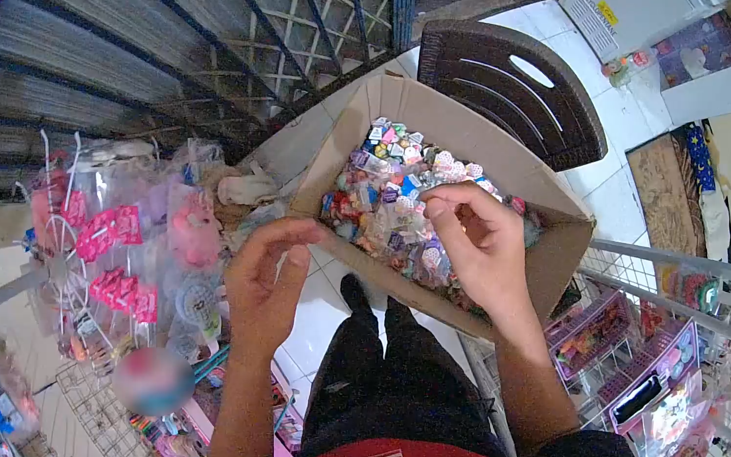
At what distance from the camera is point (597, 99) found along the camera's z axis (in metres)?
1.145

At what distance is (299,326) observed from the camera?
1304 mm

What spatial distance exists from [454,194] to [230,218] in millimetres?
470

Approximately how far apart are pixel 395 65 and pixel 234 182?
0.993m

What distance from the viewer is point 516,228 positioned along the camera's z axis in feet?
0.743

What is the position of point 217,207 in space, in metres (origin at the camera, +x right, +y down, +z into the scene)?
(-0.285, -0.043, 0.530)

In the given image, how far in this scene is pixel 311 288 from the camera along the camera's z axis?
4.295 feet

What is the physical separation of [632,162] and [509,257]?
159.5cm

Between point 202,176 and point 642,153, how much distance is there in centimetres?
188.5

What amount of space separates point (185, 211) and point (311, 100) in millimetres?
1045

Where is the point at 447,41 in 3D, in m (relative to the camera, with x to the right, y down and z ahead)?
(0.137, -0.338, 0.450)

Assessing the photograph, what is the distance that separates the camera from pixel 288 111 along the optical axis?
1.247 meters

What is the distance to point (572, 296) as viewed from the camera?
2.502 feet

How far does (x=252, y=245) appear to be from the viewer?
0.761 feet

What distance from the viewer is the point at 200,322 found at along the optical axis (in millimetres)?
372

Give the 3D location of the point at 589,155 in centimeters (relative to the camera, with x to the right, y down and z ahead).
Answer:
(40.4, -14.2, 42.9)

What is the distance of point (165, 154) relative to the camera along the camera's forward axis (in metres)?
0.540
